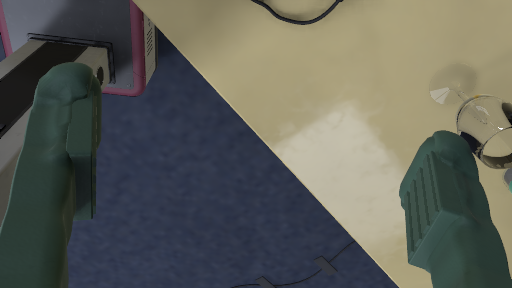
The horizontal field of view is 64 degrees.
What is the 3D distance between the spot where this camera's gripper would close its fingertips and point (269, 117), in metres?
0.50

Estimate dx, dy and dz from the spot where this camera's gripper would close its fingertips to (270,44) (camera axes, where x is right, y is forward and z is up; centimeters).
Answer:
(1.8, 43.4, 13.5)

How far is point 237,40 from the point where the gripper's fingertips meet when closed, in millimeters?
454

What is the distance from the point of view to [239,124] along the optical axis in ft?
5.03

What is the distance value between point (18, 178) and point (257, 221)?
5.769 feet

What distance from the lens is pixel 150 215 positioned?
5.895 feet

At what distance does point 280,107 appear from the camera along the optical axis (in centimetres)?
62.5

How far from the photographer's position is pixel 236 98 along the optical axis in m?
0.62

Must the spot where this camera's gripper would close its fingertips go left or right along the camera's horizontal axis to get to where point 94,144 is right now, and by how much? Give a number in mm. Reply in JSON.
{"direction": "left", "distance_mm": 41}

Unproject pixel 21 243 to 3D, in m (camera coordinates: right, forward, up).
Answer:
(-0.040, 0.071, -0.017)

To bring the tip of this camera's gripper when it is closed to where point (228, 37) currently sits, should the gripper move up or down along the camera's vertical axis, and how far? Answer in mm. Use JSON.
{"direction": "up", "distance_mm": 143}

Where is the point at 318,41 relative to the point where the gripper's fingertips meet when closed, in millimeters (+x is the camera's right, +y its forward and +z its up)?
(84, 431, 138)

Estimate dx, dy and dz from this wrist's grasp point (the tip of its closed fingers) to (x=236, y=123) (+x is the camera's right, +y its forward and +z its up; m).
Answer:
(-0.075, 1.394, 0.073)

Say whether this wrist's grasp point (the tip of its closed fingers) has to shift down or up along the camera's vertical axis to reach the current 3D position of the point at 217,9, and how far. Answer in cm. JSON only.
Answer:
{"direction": "up", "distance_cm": 17.4}

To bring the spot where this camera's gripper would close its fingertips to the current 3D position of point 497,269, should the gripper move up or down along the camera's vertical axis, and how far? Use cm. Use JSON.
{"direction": "down", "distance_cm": 3.1}

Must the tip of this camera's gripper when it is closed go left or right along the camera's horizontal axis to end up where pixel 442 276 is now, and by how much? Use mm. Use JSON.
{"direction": "right", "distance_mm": 44}

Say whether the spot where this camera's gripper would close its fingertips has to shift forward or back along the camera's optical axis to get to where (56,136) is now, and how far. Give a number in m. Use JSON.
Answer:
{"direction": "back", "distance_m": 0.039}

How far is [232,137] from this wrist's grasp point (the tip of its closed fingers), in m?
1.43

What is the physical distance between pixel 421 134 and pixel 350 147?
0.365ft

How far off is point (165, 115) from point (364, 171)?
3.222 feet
